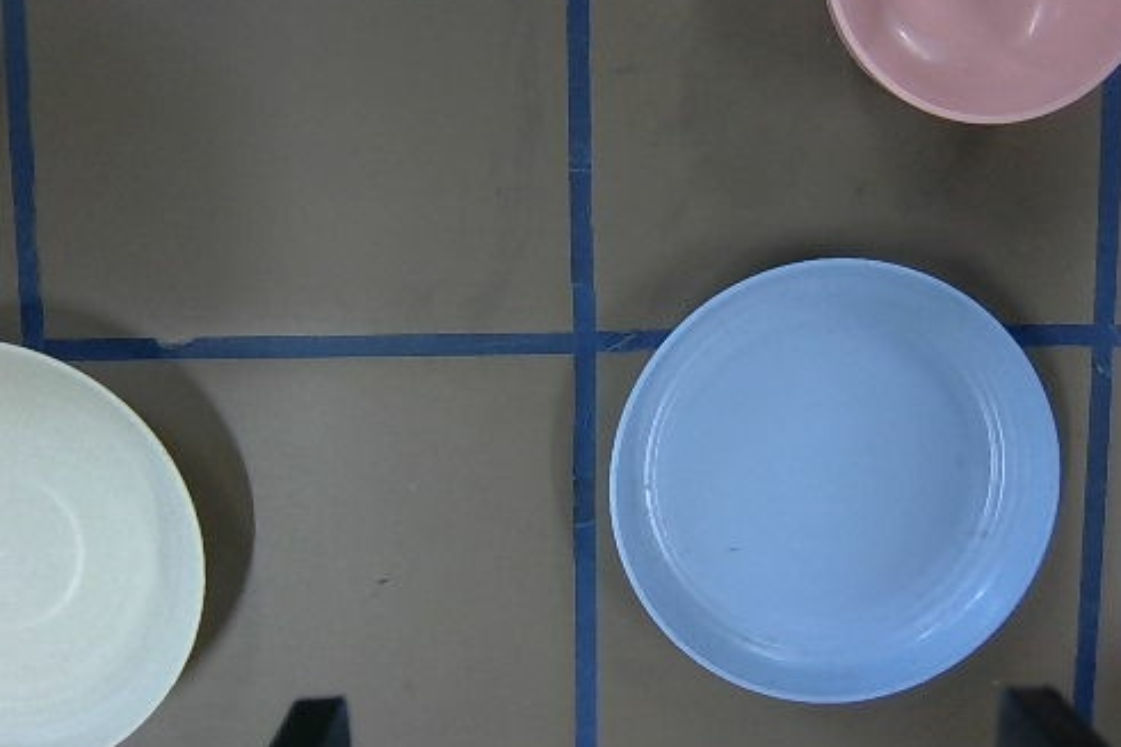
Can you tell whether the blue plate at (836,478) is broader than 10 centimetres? Yes.
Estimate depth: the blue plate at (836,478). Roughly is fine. It's about 49 centimetres away.
